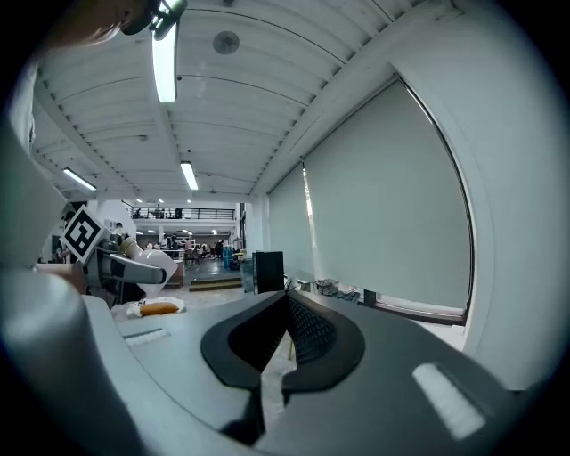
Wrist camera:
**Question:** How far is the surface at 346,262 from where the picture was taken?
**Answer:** The range from the camera to the surface at 346,262 is 139.3 centimetres.

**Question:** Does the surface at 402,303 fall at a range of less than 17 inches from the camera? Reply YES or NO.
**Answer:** NO

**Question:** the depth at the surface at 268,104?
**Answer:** The camera is separated from the surface at 268,104 by 140.8 centimetres.

